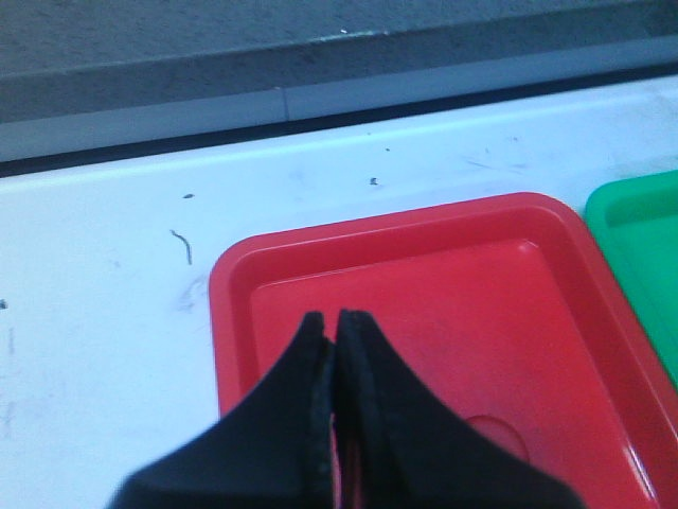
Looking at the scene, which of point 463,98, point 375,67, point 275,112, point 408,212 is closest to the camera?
point 408,212

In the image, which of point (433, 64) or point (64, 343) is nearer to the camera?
point (64, 343)

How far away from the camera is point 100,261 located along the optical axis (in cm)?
38.0

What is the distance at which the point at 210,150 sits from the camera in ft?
1.436

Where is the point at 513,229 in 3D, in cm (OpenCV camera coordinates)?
(12.8, -0.1, 38.4)

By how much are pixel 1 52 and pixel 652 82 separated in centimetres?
53.7

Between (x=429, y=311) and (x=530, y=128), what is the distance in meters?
0.201

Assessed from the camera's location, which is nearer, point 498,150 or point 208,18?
point 208,18

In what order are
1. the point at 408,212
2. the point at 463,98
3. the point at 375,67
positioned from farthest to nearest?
the point at 463,98 > the point at 375,67 > the point at 408,212

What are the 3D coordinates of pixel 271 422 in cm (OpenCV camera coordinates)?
(-1.0, 2.7, 7.4)

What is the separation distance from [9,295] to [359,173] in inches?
10.65

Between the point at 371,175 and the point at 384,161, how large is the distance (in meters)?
0.018

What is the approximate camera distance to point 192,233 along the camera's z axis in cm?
39.4

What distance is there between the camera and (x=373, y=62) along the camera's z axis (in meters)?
0.391

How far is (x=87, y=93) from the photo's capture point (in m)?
0.364

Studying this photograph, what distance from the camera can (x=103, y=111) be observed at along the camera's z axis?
1.267ft

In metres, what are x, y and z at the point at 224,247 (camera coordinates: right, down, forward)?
(-0.087, 0.012, 0.388)

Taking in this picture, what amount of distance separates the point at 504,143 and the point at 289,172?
0.186 metres

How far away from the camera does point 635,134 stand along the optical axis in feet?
1.495

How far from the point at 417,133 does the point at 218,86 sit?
17.3 centimetres

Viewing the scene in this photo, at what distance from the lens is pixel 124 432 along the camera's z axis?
1.045ft

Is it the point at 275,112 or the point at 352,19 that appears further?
the point at 275,112

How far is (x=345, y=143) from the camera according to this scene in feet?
1.457
